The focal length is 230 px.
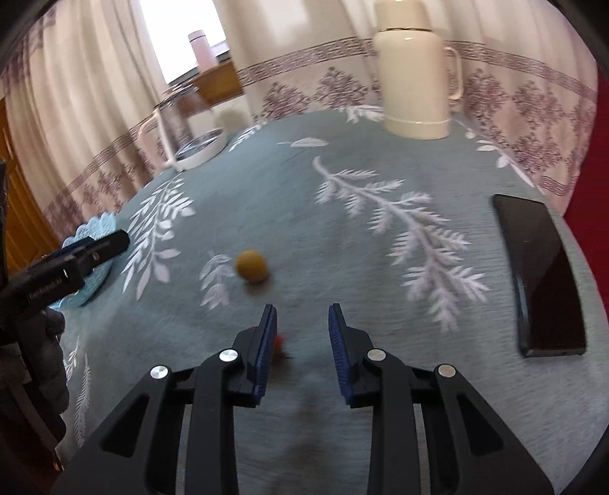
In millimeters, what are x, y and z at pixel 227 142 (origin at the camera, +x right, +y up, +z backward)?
(-189, 272, -522)

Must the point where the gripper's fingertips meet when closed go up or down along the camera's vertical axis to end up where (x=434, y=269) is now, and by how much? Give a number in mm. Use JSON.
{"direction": "up", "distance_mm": 23}

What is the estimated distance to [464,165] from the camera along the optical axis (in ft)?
0.747

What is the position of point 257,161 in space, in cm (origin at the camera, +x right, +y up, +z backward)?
(-7.6, 15.1, -36.9)

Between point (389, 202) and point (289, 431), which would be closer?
point (289, 431)

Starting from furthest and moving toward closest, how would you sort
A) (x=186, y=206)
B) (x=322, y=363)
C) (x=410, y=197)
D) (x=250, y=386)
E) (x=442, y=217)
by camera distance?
(x=186, y=206) → (x=410, y=197) → (x=442, y=217) → (x=322, y=363) → (x=250, y=386)

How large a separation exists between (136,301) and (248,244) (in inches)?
6.00

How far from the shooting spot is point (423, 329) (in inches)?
4.98

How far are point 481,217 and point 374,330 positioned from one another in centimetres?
15.1

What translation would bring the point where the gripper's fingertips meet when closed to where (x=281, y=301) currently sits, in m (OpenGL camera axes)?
(-0.017, -0.001, -0.043)

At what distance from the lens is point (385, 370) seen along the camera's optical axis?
6.7 centimetres

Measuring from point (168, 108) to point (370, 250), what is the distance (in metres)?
0.520

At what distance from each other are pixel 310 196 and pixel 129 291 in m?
0.252

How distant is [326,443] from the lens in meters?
0.095

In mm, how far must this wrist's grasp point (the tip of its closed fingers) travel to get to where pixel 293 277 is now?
59

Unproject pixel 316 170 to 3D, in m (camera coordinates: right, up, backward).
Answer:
(0.018, 0.104, -0.291)

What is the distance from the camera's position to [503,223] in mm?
152

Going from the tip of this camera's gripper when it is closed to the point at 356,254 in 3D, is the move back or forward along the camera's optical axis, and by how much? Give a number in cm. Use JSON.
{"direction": "forward", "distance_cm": 5.4}

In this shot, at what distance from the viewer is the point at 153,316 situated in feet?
0.631

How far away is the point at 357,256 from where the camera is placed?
18.2 centimetres

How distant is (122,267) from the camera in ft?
0.901

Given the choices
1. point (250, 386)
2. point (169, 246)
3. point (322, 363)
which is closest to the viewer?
point (250, 386)

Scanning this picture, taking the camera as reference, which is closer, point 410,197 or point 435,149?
point 410,197

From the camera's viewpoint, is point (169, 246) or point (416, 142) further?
point (416, 142)

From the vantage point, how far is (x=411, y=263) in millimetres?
163

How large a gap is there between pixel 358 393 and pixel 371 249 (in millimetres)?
133

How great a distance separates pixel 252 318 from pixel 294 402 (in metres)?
0.072
